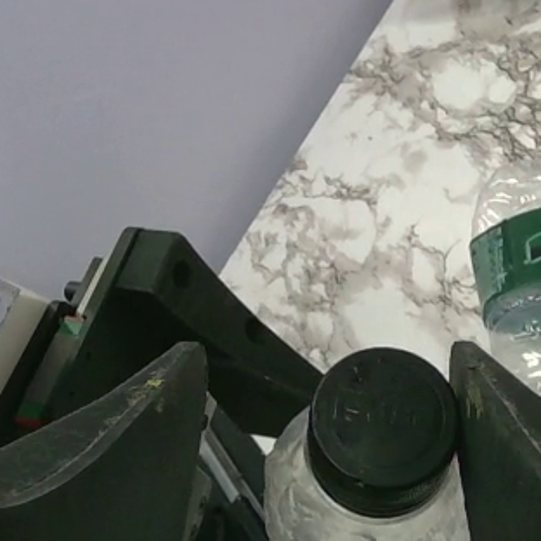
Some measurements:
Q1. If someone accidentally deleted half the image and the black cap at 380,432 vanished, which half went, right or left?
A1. Right.

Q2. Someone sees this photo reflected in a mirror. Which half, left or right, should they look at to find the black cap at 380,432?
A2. Left.

